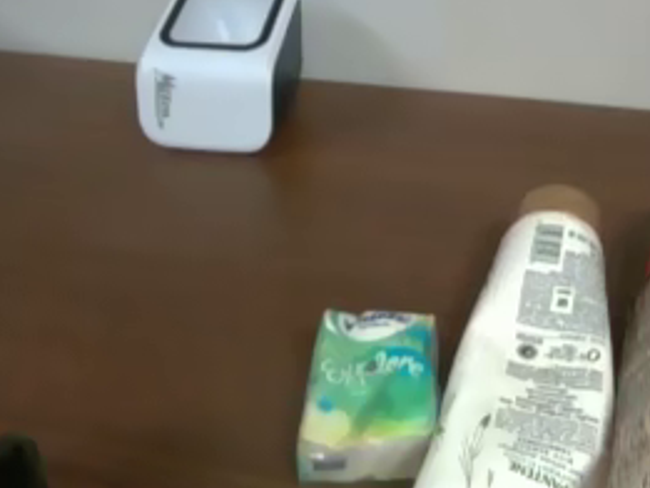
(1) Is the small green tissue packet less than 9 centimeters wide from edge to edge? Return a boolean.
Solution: true
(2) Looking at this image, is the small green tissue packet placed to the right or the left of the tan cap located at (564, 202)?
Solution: left
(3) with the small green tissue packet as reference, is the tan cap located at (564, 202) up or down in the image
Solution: up
